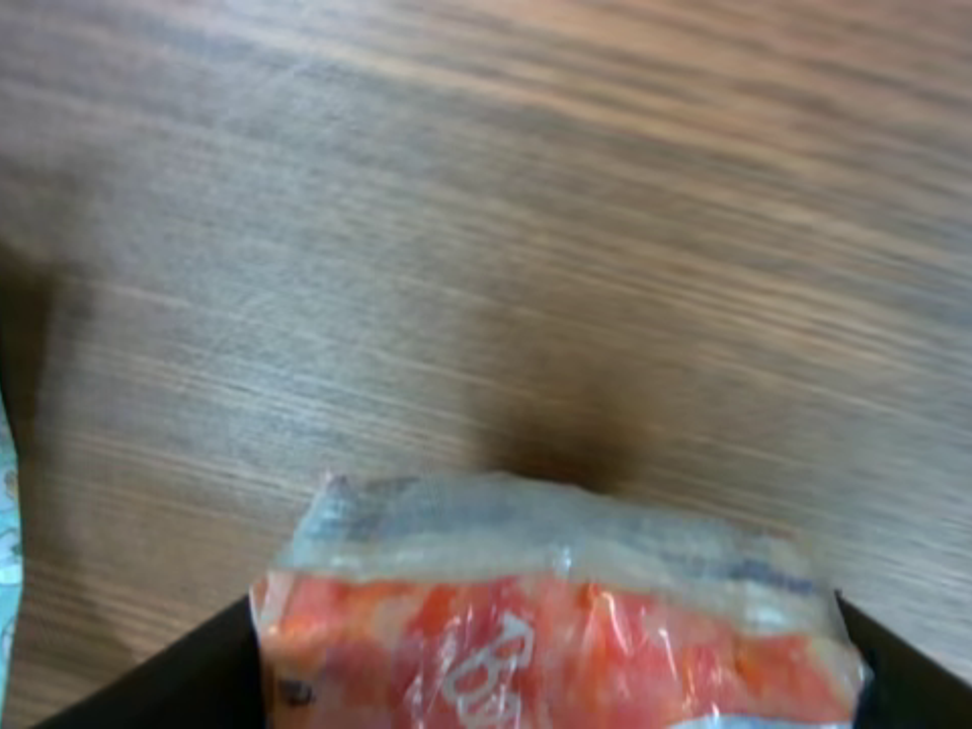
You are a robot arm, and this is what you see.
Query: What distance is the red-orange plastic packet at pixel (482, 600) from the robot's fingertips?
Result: 0.031 m, roughly.
